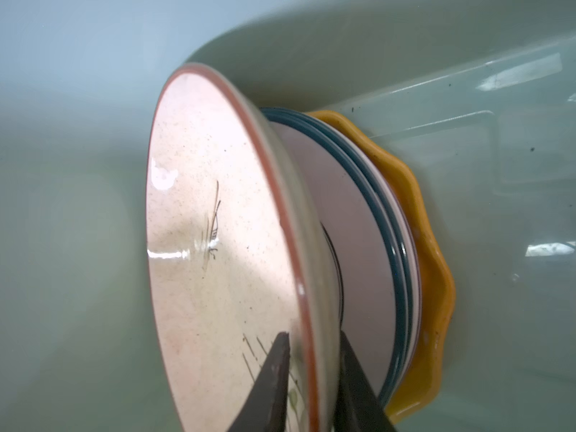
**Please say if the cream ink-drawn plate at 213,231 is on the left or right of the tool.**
Left

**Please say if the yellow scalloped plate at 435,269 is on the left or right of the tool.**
Right

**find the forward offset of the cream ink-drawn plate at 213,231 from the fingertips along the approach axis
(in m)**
0.067 m

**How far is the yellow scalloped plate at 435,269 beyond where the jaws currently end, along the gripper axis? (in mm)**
26 mm

